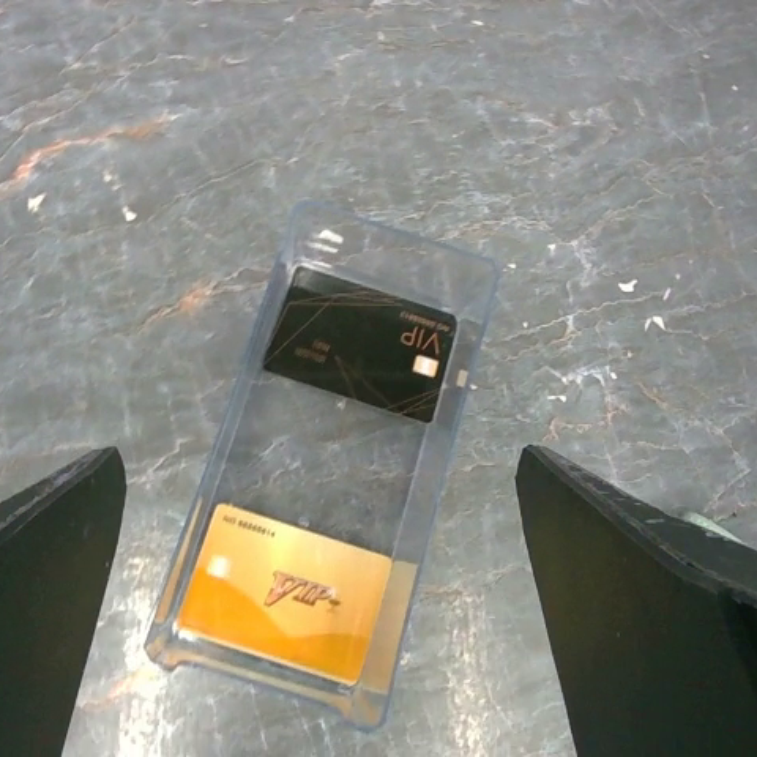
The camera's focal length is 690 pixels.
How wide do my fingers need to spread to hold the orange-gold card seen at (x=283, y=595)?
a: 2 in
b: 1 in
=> a
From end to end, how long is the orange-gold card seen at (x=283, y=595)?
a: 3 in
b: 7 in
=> a
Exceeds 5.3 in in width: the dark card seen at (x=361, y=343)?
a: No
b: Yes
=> a
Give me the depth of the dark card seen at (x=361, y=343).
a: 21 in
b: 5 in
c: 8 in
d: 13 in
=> d
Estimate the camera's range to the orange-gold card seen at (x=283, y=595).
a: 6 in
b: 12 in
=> b
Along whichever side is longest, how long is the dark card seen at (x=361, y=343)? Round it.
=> 3 in
